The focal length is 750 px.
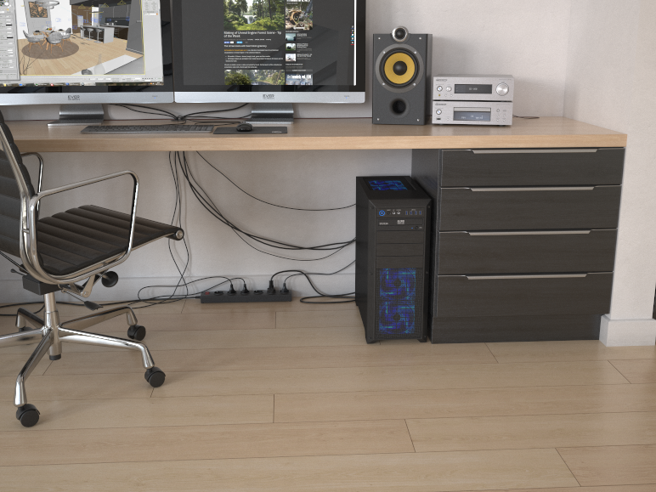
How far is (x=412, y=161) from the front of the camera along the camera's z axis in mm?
3003

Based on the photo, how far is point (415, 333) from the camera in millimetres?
2676

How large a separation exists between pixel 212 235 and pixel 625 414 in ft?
5.60

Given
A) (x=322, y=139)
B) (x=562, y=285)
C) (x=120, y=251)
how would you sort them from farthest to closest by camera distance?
(x=562, y=285), (x=322, y=139), (x=120, y=251)

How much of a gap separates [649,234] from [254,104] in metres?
1.53

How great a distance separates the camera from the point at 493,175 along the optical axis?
8.22ft

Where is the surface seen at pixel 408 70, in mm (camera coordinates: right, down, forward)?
(292, -641, 2727)

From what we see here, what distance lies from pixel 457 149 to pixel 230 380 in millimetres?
1056

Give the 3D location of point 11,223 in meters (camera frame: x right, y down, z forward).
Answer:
(-0.89, -0.06, 2.13)

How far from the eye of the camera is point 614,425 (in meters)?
2.14

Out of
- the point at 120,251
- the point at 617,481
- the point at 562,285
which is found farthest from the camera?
the point at 562,285

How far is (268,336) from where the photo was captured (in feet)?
9.08

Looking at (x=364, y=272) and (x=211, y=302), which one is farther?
(x=211, y=302)

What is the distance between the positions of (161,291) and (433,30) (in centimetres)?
154

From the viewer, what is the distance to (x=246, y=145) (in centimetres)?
243

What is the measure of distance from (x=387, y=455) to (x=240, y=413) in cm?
47

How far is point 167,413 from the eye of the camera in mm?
2208

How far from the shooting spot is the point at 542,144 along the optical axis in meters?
2.49

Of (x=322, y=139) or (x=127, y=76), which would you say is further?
(x=127, y=76)

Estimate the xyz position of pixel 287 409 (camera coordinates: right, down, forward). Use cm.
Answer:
(-12, 48, 223)

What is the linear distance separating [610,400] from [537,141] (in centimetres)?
85

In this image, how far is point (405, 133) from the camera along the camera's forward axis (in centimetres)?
251
